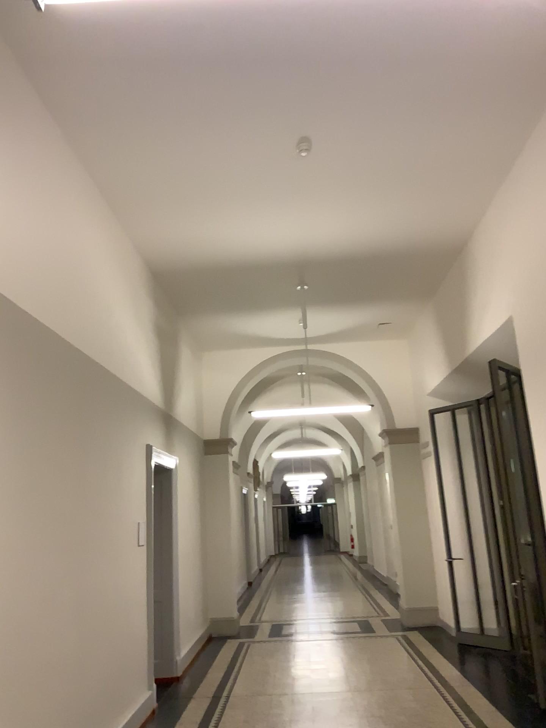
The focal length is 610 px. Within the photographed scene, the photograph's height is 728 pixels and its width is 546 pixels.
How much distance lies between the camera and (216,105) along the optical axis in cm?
420

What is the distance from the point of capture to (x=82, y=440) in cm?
436

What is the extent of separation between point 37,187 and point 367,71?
2255 millimetres

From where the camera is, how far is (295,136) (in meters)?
4.62

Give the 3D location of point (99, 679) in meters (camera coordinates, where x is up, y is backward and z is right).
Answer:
(-2.34, -4.38, -1.25)

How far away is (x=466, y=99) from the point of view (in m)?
4.30

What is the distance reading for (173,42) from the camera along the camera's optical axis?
363cm

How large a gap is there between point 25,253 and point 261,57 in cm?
189

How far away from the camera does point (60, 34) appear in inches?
139

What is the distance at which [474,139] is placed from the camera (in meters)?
4.77

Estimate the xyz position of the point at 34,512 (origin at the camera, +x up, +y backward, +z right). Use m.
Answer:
(-0.89, -3.47, -1.36)

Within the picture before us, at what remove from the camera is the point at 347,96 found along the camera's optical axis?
13.8ft

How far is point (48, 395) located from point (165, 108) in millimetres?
2109

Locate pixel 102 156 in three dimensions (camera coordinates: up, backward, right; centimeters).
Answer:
(155, -470, -132)

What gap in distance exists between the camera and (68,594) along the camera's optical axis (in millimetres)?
3912
